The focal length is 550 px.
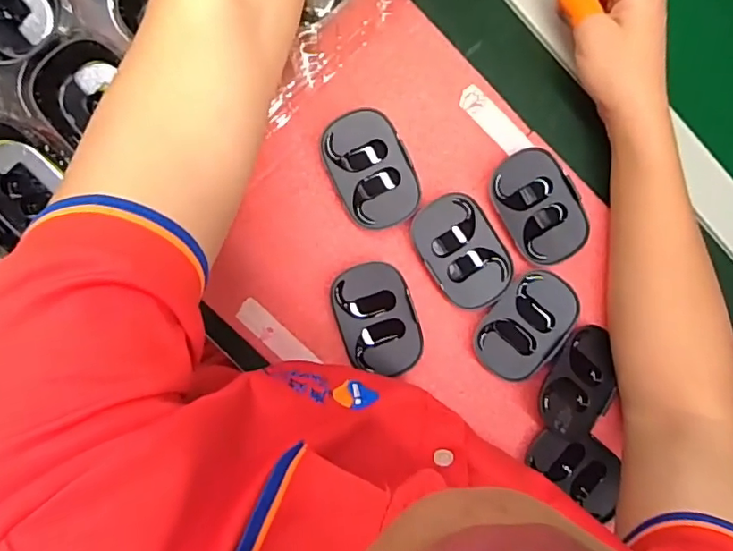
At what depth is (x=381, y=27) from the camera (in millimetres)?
421

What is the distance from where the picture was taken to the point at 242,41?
0.274m

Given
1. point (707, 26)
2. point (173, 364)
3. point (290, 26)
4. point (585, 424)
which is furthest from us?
point (707, 26)

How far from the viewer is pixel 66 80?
340 mm

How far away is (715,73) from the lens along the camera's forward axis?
493mm

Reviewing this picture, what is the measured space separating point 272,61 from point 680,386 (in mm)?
340

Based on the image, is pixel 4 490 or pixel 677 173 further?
pixel 677 173

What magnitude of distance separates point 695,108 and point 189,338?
0.505 metres

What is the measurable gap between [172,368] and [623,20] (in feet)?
1.171

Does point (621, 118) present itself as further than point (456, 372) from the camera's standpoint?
No

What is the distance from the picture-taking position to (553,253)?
423mm

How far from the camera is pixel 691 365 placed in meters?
0.380

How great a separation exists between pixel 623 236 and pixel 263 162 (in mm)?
274

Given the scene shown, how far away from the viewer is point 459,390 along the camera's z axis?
0.437m

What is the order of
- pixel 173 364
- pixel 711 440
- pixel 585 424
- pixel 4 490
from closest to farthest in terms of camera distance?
pixel 4 490
pixel 173 364
pixel 711 440
pixel 585 424

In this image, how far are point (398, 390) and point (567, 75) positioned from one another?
0.910 ft

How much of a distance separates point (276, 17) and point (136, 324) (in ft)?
0.595

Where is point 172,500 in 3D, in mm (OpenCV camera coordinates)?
(-63, 73, 179)

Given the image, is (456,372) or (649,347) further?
(456,372)

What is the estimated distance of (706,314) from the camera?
38.5 cm

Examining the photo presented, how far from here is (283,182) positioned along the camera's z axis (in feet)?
1.376

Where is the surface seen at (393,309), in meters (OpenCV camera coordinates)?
(0.021, 0.026, 0.420)

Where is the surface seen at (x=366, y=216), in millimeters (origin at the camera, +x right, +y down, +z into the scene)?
(0, -44, 413)
